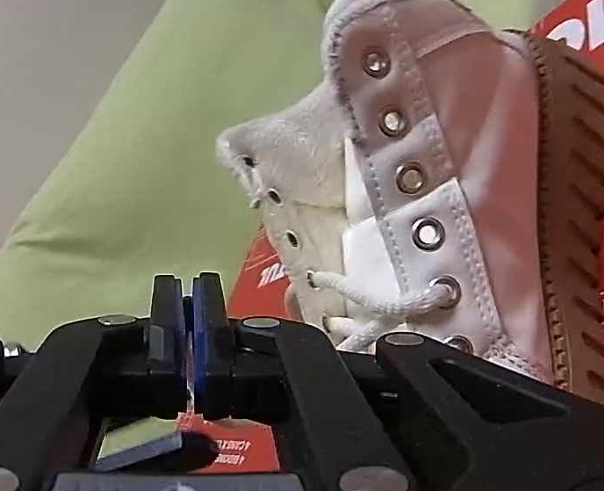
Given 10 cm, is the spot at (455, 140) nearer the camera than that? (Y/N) N
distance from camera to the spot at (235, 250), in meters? 1.277 m
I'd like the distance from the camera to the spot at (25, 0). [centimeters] 156.9 cm
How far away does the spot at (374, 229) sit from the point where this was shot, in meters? 0.204 m
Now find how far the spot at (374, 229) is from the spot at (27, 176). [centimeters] 143.1 cm
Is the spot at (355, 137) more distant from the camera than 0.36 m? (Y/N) N
